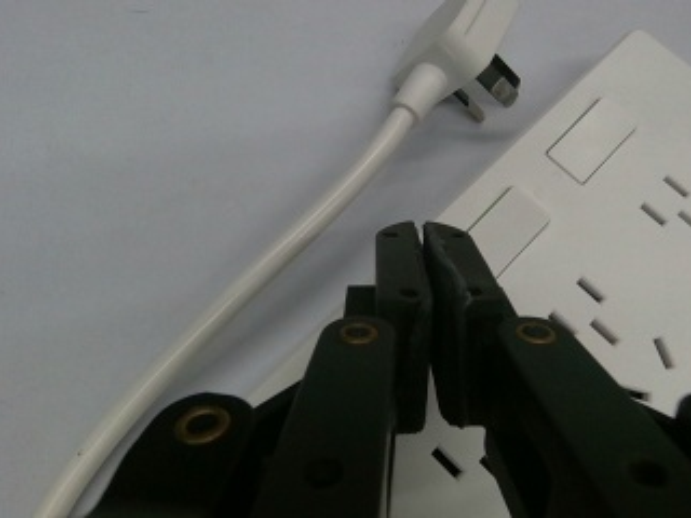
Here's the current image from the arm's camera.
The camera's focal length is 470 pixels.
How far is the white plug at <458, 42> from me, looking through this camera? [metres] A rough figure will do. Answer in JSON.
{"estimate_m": 0.13}
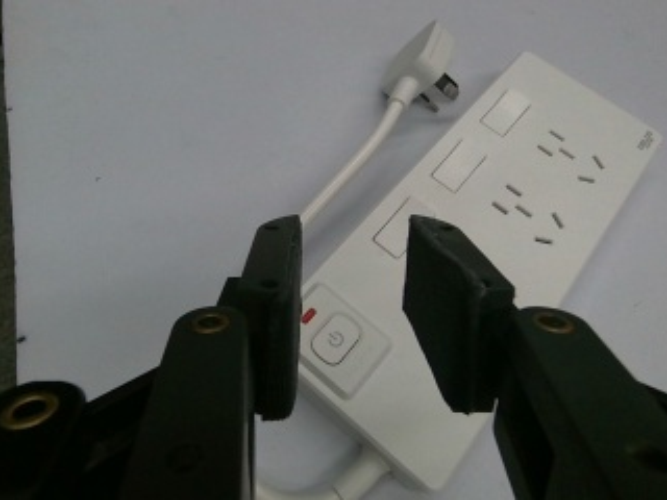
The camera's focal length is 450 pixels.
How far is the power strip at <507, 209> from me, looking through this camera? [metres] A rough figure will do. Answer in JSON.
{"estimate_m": 0.21}
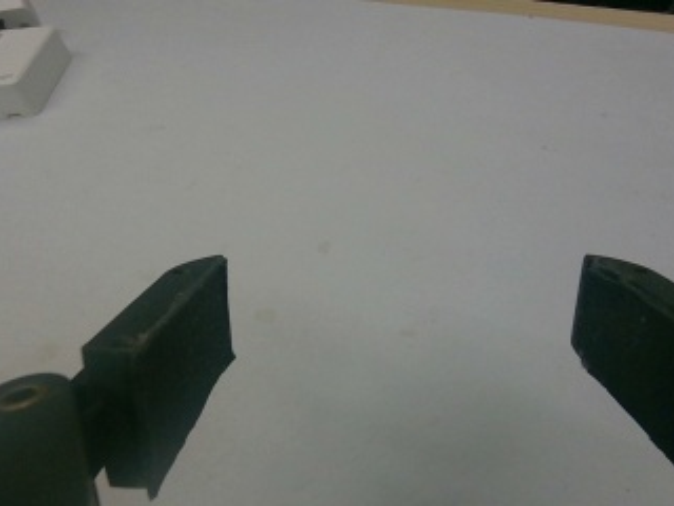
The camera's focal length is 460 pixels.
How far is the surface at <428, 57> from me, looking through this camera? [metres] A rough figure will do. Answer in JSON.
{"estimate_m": 0.33}
